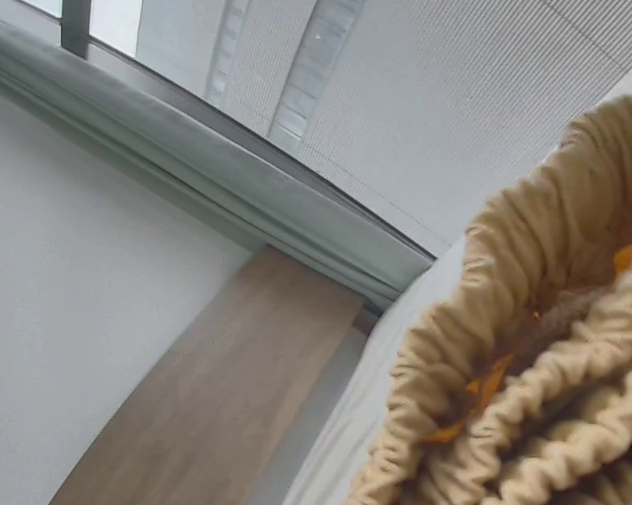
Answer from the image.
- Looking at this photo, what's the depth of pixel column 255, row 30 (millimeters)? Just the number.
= 1144
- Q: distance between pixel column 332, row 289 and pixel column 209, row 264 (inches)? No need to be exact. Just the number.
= 16
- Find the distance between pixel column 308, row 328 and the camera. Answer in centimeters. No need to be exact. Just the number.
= 122
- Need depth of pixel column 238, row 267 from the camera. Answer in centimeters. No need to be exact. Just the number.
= 137
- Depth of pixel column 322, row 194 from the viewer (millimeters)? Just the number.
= 1223
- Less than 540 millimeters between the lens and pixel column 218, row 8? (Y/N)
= N
